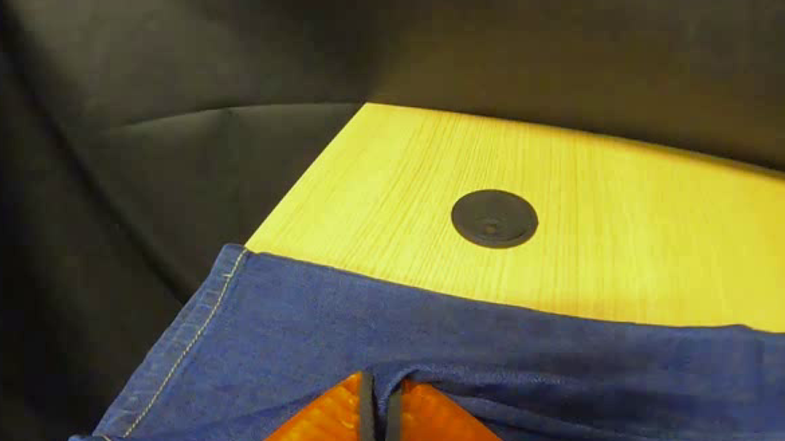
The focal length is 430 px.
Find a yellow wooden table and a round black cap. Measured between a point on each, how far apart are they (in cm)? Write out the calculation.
Yellow wooden table: at (670, 232), depth ≈ 23.2 cm
Round black cap: at (494, 219), depth ≈ 25.3 cm
Difference in the image plane ≈ 11.6 cm
Depth difference = 25.3 − 23.2 = 2.1 cm
Total distance = √(difference in the image plane² + depth difference²) = √(11.6² + 2.1²) = 11.8 cm
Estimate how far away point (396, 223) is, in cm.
25.2
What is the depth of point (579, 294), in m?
0.205
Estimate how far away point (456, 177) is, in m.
0.286
